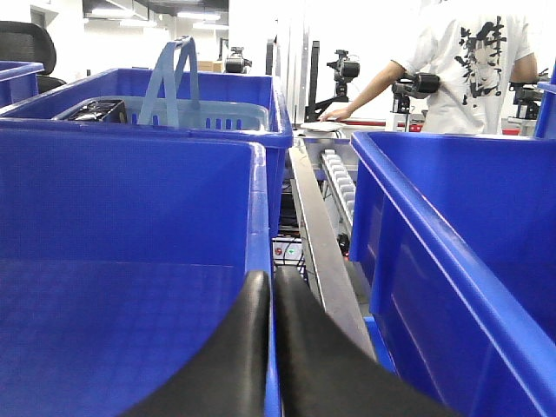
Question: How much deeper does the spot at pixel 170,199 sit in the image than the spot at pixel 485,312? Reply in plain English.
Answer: Approximately 296 millimeters.

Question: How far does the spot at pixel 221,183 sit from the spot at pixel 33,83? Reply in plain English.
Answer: approx 611 millimeters

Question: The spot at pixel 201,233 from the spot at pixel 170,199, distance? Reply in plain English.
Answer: Roughly 54 millimeters.

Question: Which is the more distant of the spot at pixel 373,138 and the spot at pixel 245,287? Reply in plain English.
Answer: I think the spot at pixel 373,138.

